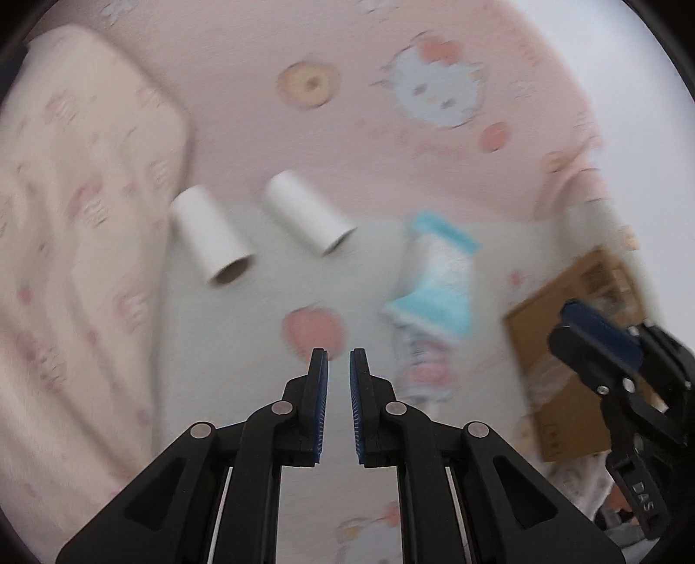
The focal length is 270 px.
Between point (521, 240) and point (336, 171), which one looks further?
point (521, 240)

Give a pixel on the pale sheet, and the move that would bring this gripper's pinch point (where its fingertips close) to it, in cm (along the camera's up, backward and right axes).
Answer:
(243, 330), offset (-0.2, -9.4, -8.7)

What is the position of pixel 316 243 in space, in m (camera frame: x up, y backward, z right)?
(0.047, -0.269, -0.027)

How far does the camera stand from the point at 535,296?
285 mm

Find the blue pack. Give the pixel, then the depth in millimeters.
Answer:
(435,278), 274 millimeters

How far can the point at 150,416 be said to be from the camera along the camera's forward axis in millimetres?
156

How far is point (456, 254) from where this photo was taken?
311mm

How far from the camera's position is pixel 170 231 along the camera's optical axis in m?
0.23

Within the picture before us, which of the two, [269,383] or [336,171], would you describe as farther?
[336,171]

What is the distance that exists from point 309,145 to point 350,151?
59 mm

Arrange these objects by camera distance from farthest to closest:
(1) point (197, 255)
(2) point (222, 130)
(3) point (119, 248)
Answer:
(2) point (222, 130) → (1) point (197, 255) → (3) point (119, 248)

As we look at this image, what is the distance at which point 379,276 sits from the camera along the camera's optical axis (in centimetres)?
30.6

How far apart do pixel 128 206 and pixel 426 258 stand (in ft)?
1.01

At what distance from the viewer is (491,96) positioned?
0.31m

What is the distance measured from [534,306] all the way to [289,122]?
0.39 metres

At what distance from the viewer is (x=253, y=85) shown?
229 mm

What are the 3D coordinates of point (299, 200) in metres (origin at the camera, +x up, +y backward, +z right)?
(0.093, -0.267, -0.046)

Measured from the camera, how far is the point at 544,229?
489mm

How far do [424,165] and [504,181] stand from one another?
0.703ft
